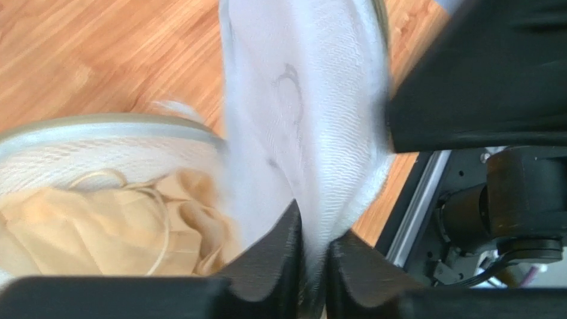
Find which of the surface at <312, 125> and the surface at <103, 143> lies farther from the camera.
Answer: the surface at <103, 143>
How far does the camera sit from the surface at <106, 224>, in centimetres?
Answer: 25cm
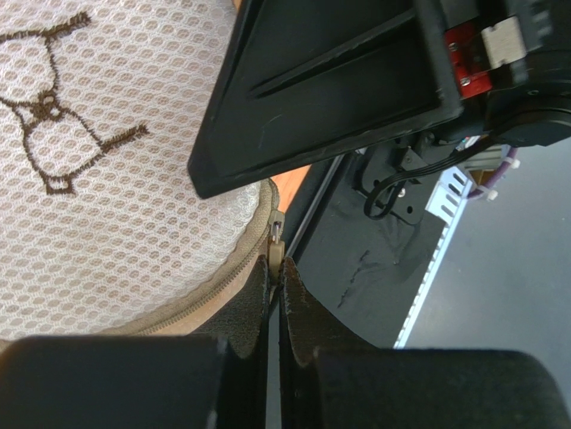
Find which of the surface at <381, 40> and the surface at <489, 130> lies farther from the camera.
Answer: the surface at <489, 130>
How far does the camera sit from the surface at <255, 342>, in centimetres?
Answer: 7cm
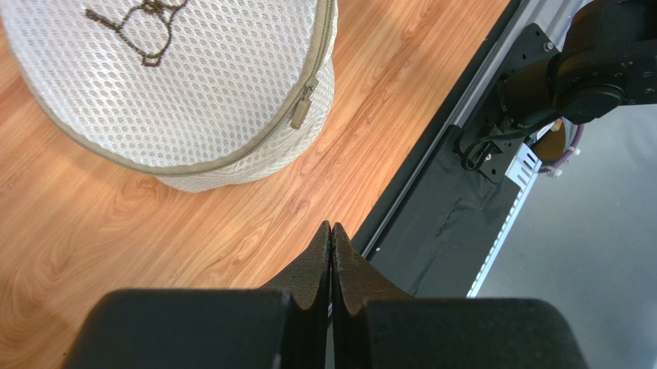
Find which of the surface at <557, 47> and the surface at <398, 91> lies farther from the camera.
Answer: the surface at <557, 47>
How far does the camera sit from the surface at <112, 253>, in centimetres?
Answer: 24cm
